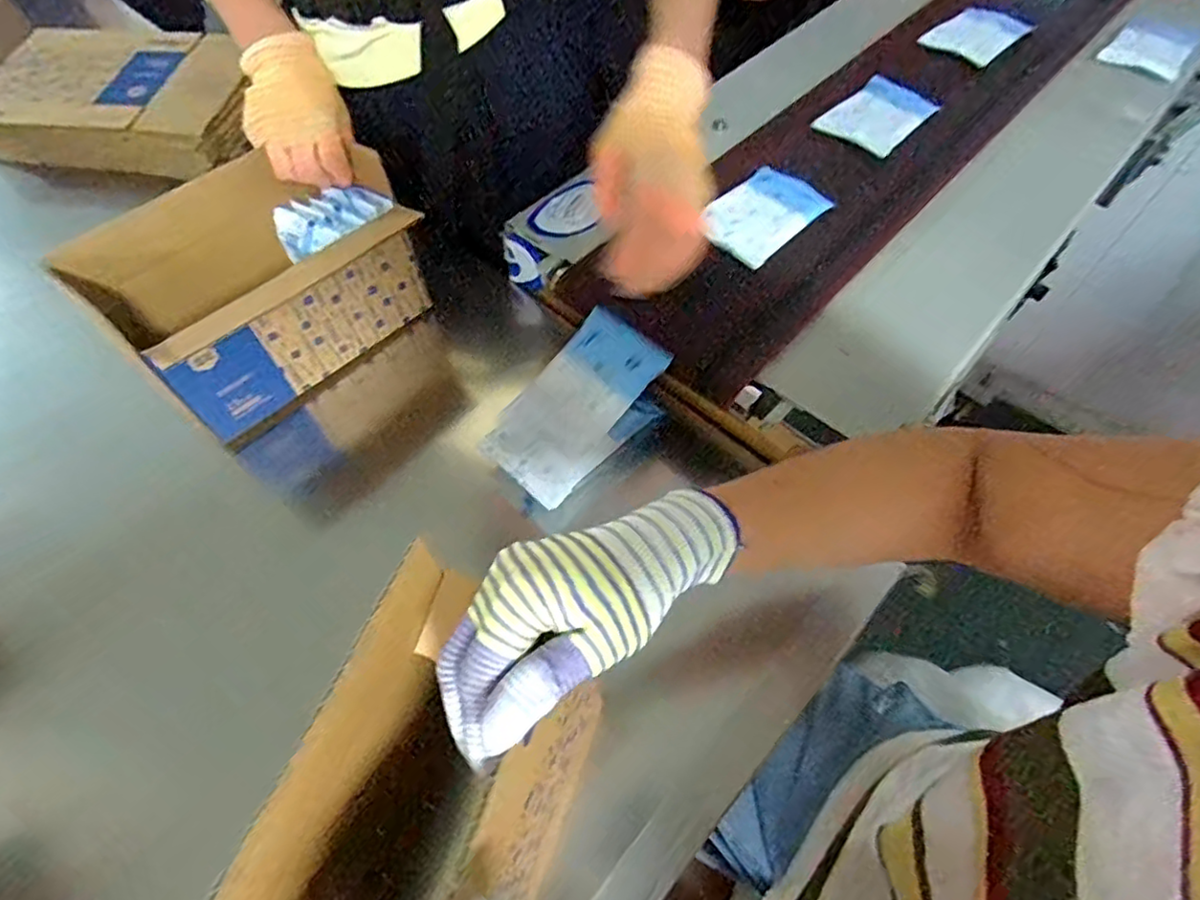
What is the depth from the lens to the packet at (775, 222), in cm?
62.6
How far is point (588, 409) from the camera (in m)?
0.541
